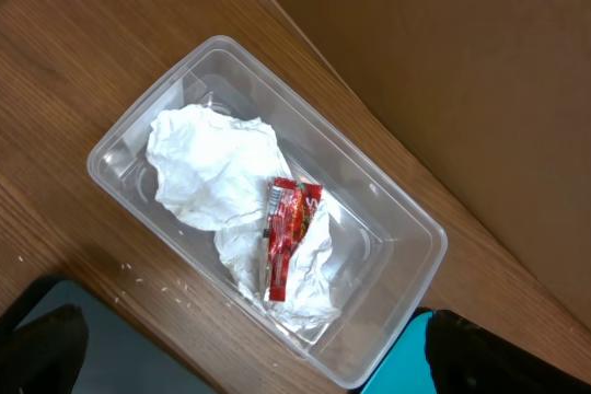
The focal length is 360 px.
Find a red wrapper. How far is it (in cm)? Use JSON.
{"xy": [294, 197], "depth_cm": 40.1}
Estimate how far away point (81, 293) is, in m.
0.37
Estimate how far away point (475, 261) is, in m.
0.49
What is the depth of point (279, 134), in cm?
43.5
